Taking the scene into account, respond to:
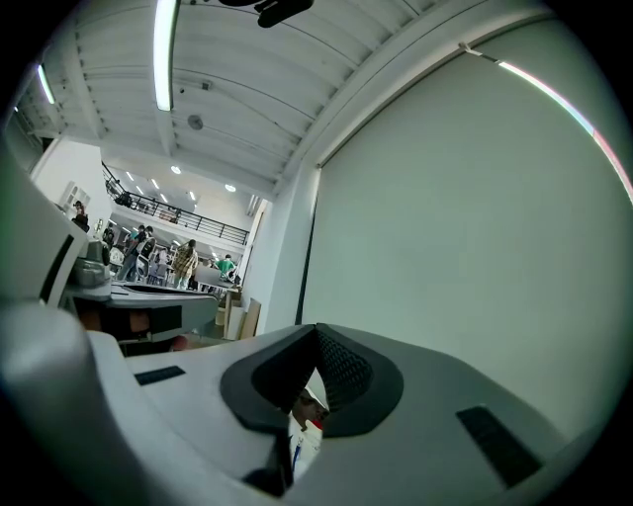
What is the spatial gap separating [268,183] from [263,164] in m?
0.382

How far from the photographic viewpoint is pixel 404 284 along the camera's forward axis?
1.681ft

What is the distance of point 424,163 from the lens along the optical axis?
0.530 m

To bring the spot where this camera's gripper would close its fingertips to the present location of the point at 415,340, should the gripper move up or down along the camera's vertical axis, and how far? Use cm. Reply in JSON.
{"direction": "down", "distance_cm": 24.9}

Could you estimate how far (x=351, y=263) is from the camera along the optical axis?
2.639ft

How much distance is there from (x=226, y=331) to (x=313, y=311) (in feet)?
5.552

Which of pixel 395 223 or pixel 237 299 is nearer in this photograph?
pixel 395 223

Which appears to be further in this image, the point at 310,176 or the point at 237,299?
the point at 237,299

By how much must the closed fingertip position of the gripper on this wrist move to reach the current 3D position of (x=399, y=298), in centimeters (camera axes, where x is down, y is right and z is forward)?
(13.1, 32.7, 40.5)

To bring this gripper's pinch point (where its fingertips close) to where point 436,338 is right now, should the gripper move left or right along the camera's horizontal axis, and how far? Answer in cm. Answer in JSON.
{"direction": "right", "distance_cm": 38.5}

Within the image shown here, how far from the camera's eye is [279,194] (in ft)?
7.539

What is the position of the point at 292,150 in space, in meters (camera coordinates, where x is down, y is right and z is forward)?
(-1.337, -0.305, 1.757)

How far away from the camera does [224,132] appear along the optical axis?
57.56 inches

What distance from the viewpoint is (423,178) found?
52.8cm

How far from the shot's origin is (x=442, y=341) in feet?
1.073

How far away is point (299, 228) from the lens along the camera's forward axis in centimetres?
132.0

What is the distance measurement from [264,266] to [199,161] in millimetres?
2035

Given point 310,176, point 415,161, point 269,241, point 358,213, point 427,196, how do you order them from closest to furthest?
1. point 427,196
2. point 415,161
3. point 358,213
4. point 310,176
5. point 269,241

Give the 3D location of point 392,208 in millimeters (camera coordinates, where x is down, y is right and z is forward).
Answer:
(-205, 369, 653)

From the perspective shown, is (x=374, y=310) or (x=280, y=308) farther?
(x=280, y=308)

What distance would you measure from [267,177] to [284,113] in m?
1.177

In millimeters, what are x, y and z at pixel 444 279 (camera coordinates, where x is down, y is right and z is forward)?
(92, 419, 389)

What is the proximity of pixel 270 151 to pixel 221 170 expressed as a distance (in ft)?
2.963

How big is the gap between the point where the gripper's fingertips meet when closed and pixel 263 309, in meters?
1.264

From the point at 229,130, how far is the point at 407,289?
240.0 centimetres

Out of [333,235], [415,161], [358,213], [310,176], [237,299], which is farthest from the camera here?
[237,299]

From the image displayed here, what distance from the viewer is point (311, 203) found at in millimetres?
1441
